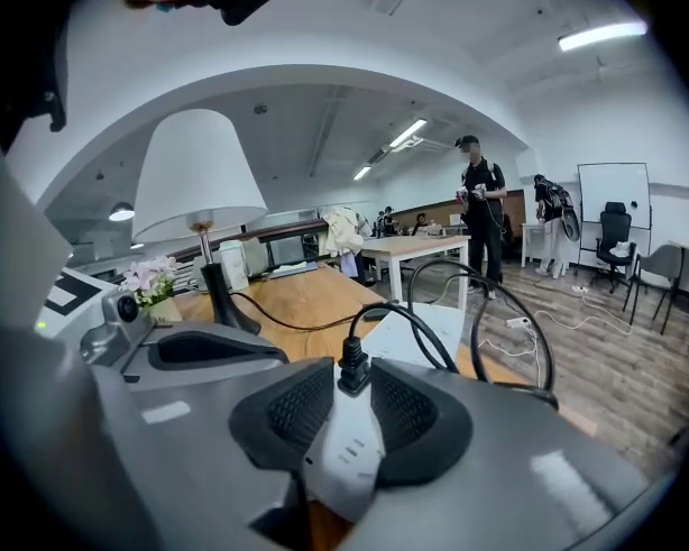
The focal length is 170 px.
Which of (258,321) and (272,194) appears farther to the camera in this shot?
(272,194)

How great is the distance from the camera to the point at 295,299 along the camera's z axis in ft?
1.356

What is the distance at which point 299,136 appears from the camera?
313.6 cm

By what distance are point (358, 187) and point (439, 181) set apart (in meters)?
2.900

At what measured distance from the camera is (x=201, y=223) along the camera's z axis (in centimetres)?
21.4

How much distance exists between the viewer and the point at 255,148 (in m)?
3.153

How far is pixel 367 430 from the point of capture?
0.082 m

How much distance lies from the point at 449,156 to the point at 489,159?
3.635 feet

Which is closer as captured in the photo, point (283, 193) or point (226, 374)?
point (226, 374)

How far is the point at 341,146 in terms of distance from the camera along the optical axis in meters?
3.882

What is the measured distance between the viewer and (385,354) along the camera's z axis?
142 millimetres

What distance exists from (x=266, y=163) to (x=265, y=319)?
521.3 cm

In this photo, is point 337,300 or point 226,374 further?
point 337,300

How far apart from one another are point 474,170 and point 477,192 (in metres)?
0.275

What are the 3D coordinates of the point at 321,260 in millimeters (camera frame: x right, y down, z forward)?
(-144, -91, 1053)

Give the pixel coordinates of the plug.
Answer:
[354, 374]

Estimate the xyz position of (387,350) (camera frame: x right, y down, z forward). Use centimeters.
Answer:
(3.9, 6.9, 14.6)

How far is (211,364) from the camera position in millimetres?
77
